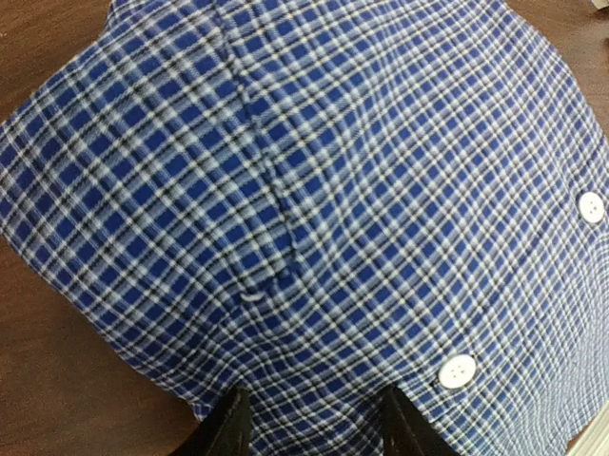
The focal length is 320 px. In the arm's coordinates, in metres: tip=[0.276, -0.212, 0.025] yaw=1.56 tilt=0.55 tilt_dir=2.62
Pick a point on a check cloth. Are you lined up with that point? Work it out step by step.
Check cloth: pixel (299, 201)
Where the gripper would land: (315, 403)
Offset right in the picture ≈ -0.007 m
Offset up in the picture ≈ 0.063 m
Picture right, in the arm's axes = (cos(yaw), sin(yaw)) = (cos(1.56), sin(1.56)) = (0.011, 1.000)
Picture up, in the arm's axes = (-sin(yaw), cos(yaw)) = (-1.000, 0.011)
Move = offset right × picture right + offset up × picture up = -0.007 × (0.011, 1.000) + 0.063 × (-1.000, 0.011) = (-0.063, -0.006) m
New position = tip + move = (0.276, -0.212) + (-0.063, -0.006) = (0.213, -0.218) m
Length of the move = √((-0.063)² + (-0.006)²) = 0.063 m
Lined up (within 0.02 m)? 0.063 ≥ 0.02, so no
